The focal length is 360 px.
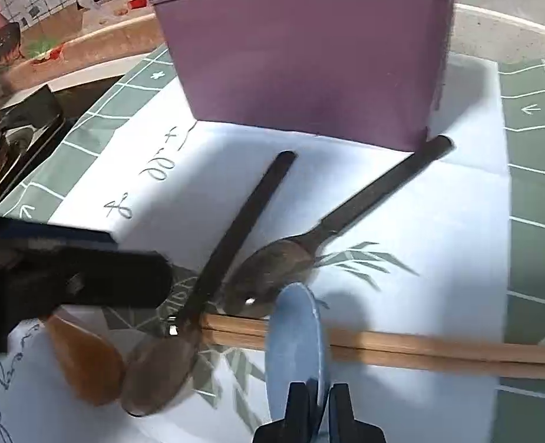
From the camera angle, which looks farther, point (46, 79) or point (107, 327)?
point (46, 79)

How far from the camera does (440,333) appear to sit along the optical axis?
0.135 m

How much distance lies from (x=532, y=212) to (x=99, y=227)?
0.863 ft

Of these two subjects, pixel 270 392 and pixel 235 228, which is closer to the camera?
pixel 270 392

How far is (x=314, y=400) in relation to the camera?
0.333 ft

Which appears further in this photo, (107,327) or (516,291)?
(107,327)

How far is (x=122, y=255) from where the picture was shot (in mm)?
105

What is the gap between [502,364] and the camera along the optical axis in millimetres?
115

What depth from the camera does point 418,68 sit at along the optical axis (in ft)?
0.552

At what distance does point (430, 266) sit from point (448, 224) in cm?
2.9

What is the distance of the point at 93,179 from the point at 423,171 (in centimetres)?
23.3

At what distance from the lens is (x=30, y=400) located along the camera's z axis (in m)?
0.146

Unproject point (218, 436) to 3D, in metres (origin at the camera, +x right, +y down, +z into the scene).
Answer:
(-0.023, 0.081, 0.121)

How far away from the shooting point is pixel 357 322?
0.146m

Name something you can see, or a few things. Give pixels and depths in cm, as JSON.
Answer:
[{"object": "blue spoon", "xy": [294, 342], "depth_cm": 12.5}, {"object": "purple utensil holder", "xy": [314, 58], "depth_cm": 19.2}, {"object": "wooden spoon", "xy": [84, 353], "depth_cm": 14.2}]

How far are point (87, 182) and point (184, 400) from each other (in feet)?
0.645

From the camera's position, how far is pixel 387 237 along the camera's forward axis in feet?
0.565

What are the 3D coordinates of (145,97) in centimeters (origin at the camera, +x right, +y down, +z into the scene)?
(-12.4, -12.4, 32.6)
